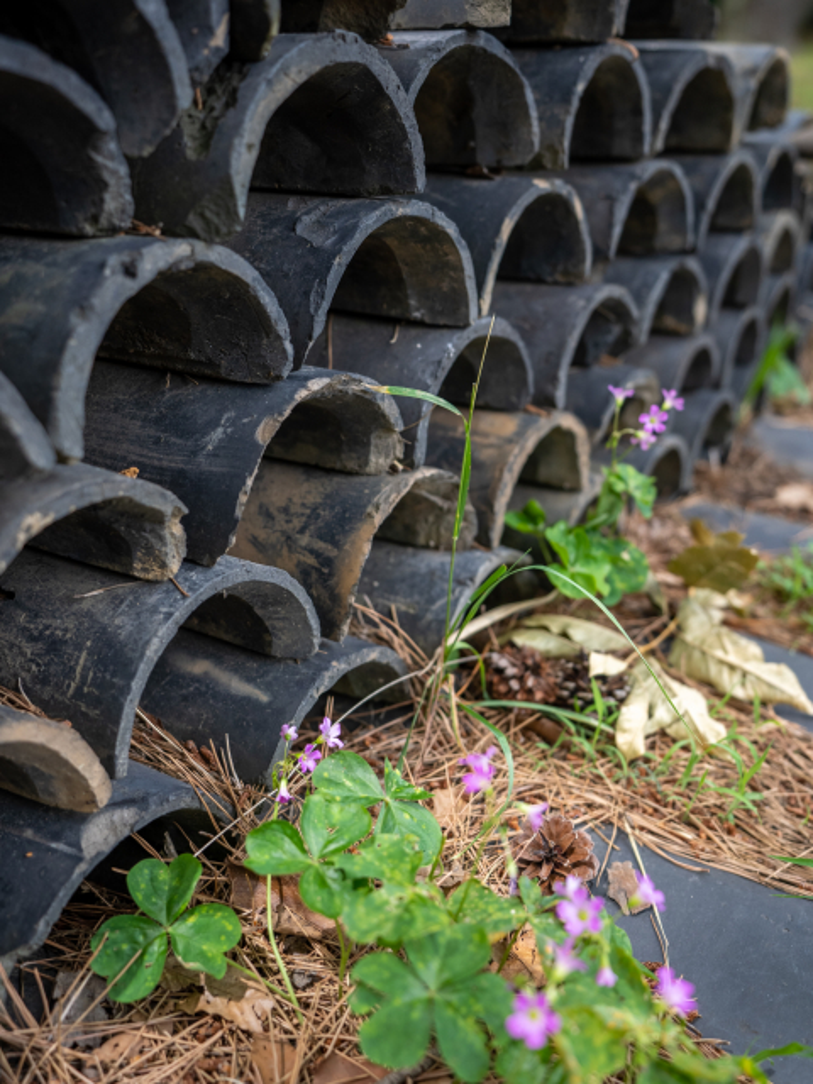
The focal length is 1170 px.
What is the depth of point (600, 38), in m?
0.738
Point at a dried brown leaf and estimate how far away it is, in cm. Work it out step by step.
Pixel: (234, 1010)
Edge pixels: (183, 1003), (270, 1012)
Size in pixels = √((270 − 183)² + (1012 − 1003)²) = 87 px
True size ≈ 3.5 cm
Distance = focal length × true size ÷ size in pixels = 1170 × 3.5 ÷ 87 = 47.1 cm
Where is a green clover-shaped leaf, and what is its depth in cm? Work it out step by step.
Pixel: (163, 925)
Edge pixels: (104, 976), (221, 903)
Size in pixels = √((221 − 104)² + (976 − 903)²) = 138 px
True size ≈ 5.6 cm
Distance = focal length × true size ÷ size in pixels = 1170 × 5.6 ÷ 138 = 47.5 cm
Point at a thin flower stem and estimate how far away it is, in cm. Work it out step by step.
Pixel: (278, 954)
Edge pixels: (268, 874), (302, 1023)
Size in pixels = √((302 − 268)² + (1023 − 874)²) = 153 px
True size ≈ 6.1 cm
Distance = focal length × true size ÷ size in pixels = 1170 × 6.1 ÷ 153 = 46.6 cm
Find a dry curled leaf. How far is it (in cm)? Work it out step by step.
Pixel: (663, 713)
Edge pixels: (622, 708), (722, 724)
Size in pixels = √((722 − 622)² + (724 − 708)²) = 101 px
True size ≈ 5.8 cm
Distance = focal length × true size ÷ size in pixels = 1170 × 5.8 ÷ 101 = 67.2 cm
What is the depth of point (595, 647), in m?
0.726
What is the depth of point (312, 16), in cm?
54.5
